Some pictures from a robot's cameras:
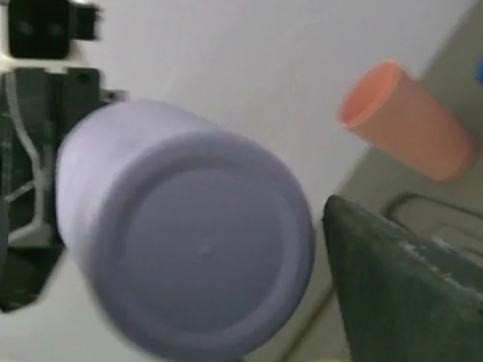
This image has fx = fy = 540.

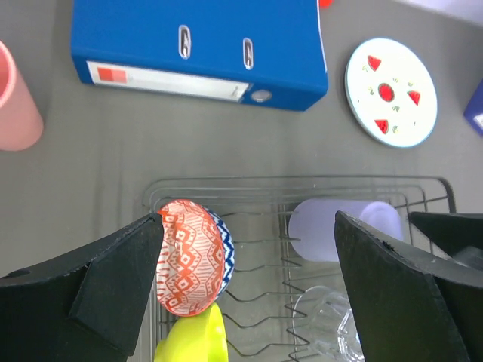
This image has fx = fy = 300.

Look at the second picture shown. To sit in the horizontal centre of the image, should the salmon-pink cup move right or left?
right
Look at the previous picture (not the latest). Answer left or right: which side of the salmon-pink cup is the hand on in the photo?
left
